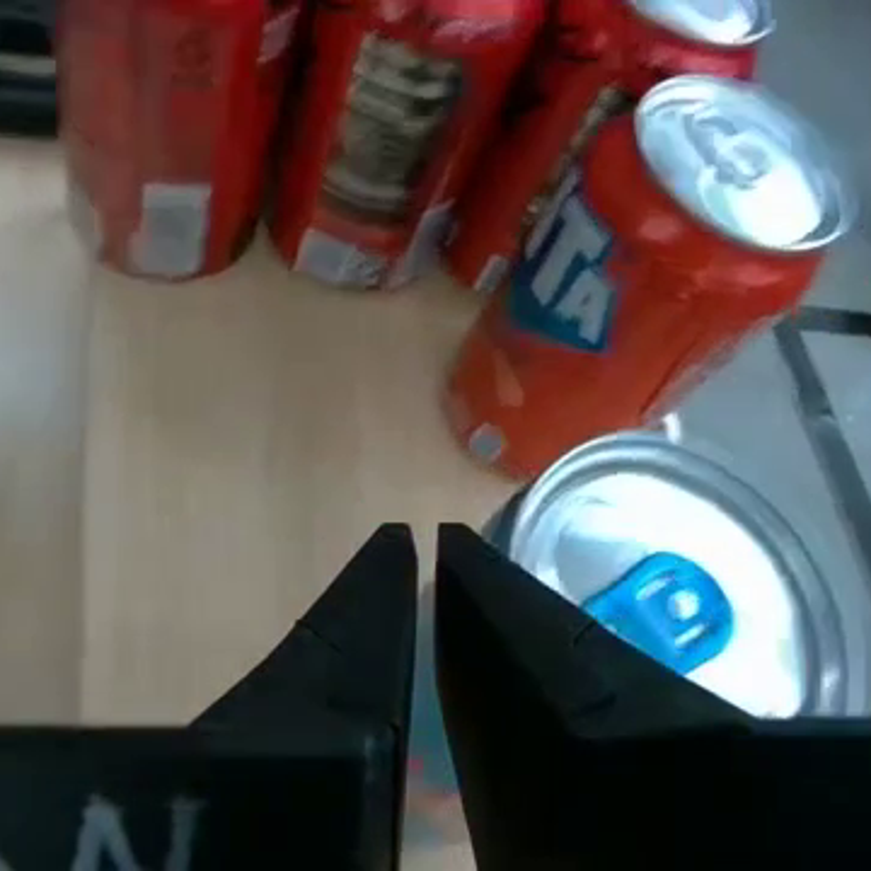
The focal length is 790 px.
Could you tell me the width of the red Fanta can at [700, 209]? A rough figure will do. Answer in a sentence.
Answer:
From the image, the width of the red Fanta can at [700, 209] is estimated at 6cm.
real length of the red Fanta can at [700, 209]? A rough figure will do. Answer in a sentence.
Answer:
In real life, the red Fanta can at [700, 209] is about 13cm long.
